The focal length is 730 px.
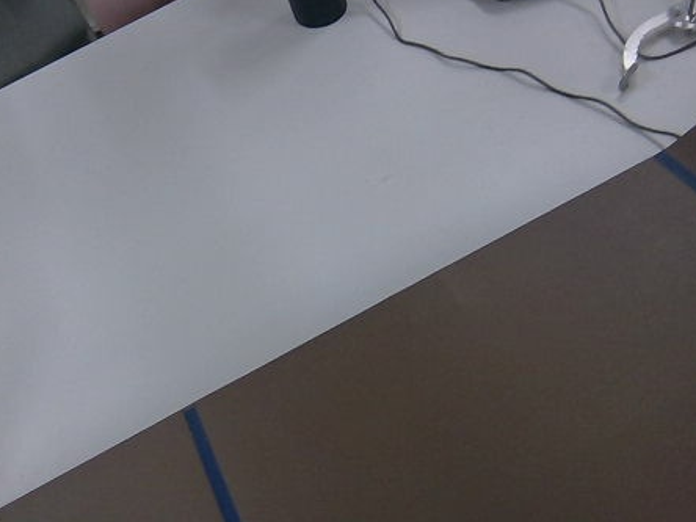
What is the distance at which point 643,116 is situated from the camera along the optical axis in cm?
71.0

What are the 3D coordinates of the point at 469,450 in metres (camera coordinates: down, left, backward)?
(0.118, -0.076, -0.458)

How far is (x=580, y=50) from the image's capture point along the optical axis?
0.785 meters

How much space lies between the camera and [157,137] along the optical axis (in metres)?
0.863

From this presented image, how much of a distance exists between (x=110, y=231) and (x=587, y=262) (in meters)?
0.507

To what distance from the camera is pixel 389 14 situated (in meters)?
0.900

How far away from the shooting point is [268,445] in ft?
1.603

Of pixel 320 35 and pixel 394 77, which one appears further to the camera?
pixel 320 35

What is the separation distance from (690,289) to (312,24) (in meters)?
0.596

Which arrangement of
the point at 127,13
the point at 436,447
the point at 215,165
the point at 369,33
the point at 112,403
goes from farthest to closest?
1. the point at 127,13
2. the point at 369,33
3. the point at 215,165
4. the point at 112,403
5. the point at 436,447

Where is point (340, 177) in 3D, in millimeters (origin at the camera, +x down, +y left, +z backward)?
(-86, 7, -757)

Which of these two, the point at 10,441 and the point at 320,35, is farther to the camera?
the point at 320,35

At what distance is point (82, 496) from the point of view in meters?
0.497

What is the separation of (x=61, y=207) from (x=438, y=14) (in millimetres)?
498

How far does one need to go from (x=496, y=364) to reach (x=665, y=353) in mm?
104

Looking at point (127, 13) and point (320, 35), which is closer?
point (320, 35)

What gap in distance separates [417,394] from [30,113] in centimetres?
71.6

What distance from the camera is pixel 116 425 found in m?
0.641

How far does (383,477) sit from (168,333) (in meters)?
0.306

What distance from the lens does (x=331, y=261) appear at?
695mm

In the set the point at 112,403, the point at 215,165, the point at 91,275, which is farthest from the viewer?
the point at 215,165

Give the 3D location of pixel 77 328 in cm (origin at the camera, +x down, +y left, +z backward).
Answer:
(6.7, 27.0, -71.7)

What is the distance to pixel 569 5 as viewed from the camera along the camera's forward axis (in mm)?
832
